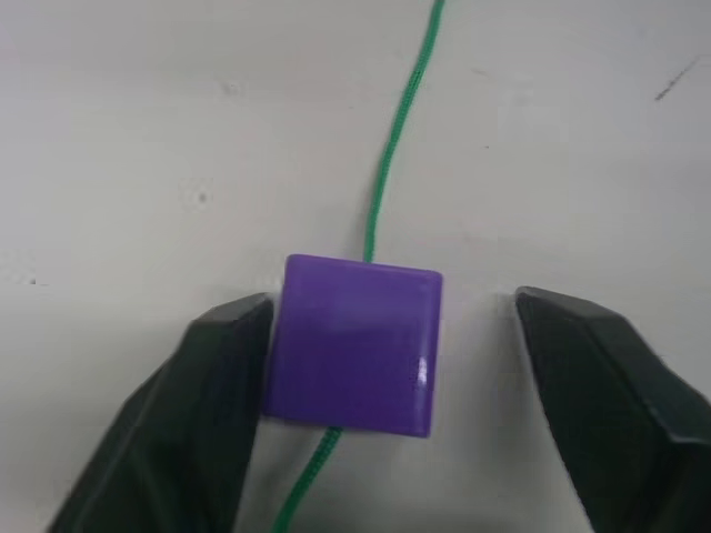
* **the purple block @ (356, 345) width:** 1.2 inches
